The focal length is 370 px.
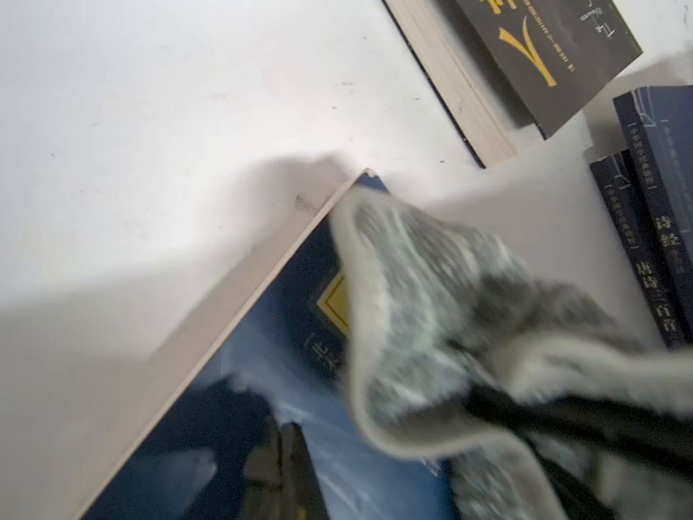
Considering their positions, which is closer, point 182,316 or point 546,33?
point 182,316

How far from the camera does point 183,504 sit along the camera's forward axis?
0.09 metres

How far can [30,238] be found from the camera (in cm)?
8.2

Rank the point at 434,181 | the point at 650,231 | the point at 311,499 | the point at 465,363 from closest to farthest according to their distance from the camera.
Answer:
the point at 311,499 < the point at 465,363 < the point at 434,181 < the point at 650,231

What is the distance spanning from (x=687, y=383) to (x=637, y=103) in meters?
0.17

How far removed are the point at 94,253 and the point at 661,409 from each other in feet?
0.43

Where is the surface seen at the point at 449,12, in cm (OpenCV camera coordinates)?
(4.0, -9.4, 15.4)

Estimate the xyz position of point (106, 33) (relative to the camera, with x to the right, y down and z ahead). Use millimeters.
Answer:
(-72, -64, 96)

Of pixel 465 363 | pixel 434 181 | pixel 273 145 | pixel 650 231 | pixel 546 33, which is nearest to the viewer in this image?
pixel 465 363

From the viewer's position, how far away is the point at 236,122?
0.11 metres

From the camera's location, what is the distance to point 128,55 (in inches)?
3.89

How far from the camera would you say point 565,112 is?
169 mm

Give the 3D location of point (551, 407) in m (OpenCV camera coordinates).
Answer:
(0.045, 0.031, 0.097)

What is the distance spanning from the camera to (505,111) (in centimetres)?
15.9

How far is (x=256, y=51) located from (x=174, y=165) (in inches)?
1.98

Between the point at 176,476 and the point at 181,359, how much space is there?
0.03 m

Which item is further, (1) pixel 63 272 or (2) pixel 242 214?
(2) pixel 242 214

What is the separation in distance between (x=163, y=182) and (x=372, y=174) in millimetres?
74

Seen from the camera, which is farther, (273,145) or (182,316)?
(273,145)

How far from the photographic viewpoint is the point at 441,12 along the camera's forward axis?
153mm

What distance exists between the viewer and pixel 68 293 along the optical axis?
85 millimetres

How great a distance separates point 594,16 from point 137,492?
0.28 metres

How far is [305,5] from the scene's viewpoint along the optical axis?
0.447ft
